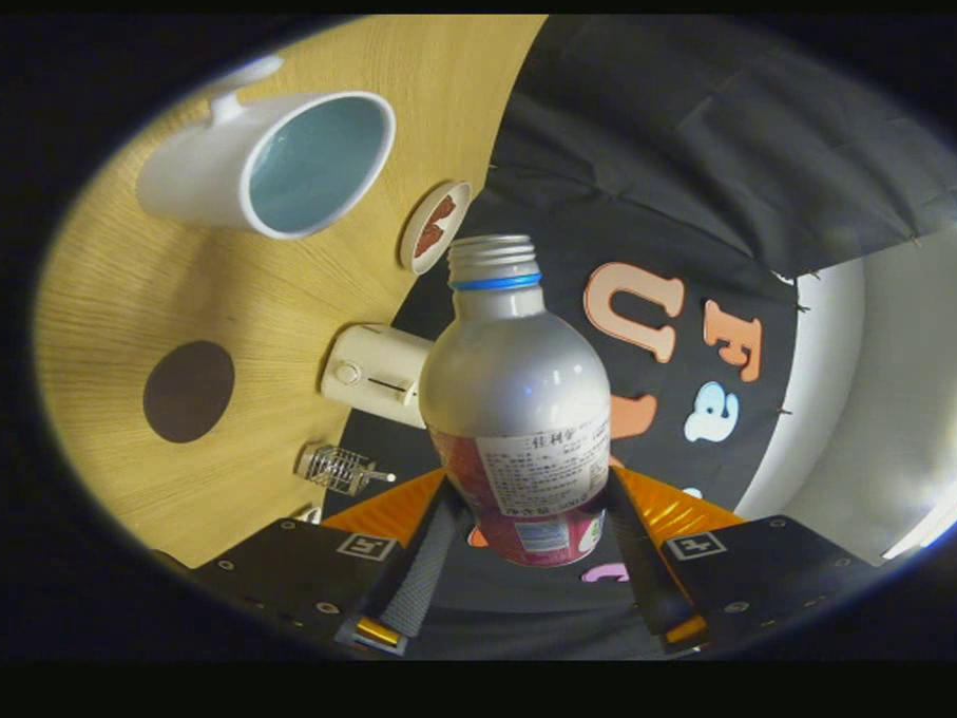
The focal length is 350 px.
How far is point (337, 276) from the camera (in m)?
0.354
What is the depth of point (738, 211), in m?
0.728
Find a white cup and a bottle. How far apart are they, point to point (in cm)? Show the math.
White cup: pixel (287, 186), depth ≈ 13.8 cm
Bottle: pixel (512, 394), depth ≈ 9.5 cm
Gap across the image ≈ 17.8 cm
Depth gap = 13.8 - 9.5 = 4.3 cm
Total distance = √(gap across the image² + depth gap²) = √(17.8² + 4.3²) = 18.3 cm
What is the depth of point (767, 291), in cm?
89.6
